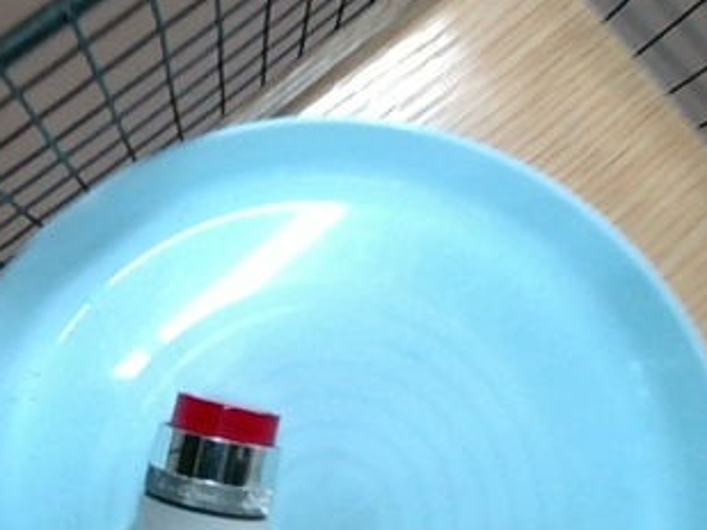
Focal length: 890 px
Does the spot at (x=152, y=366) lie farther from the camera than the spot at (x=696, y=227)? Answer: no
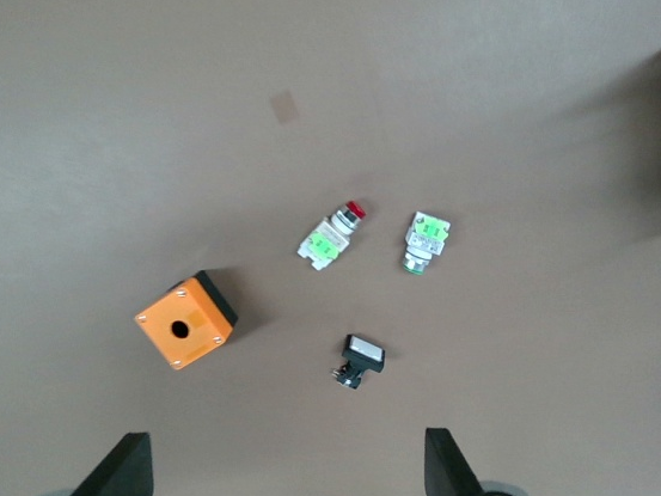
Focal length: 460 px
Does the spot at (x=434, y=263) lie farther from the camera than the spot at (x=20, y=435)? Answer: no
